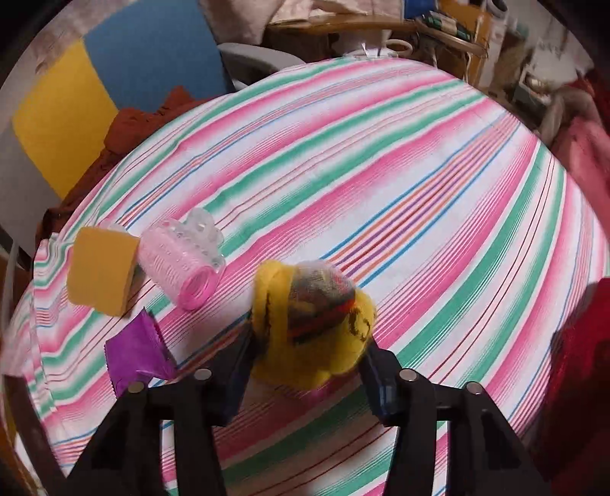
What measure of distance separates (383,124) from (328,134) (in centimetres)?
6.1

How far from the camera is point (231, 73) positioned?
0.579 metres

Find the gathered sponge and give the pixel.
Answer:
(101, 271)

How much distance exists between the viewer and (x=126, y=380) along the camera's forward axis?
4.17 inches

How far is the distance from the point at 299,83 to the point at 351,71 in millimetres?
90

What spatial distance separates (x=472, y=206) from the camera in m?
0.152

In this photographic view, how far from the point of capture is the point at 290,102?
225mm

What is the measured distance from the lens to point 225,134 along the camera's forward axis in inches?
8.41

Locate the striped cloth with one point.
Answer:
(419, 190)

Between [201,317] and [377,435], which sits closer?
[377,435]

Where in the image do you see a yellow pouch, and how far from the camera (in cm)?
(313,324), 8.5 cm

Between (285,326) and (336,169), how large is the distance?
0.141 metres

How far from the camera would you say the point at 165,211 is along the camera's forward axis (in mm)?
186

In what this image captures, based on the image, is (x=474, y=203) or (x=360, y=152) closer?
(x=474, y=203)

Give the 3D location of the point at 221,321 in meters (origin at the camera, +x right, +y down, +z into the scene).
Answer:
(-0.055, 0.035, 0.145)

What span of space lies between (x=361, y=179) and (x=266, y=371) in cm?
15.2

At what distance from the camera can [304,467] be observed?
0.101m

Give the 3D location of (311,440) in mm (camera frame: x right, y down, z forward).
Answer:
(4, 100, 108)

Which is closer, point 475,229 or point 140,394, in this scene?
point 140,394

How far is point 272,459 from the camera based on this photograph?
0.105m
